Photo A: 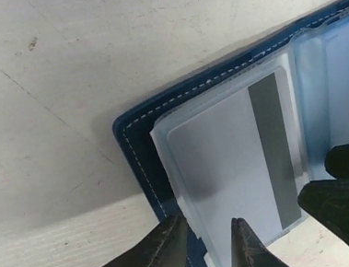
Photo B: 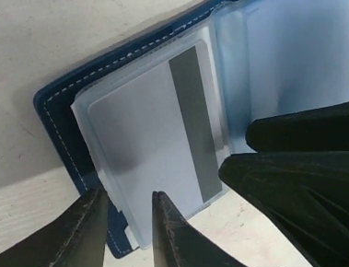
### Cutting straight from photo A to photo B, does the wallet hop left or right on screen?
left

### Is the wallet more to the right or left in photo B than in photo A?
left

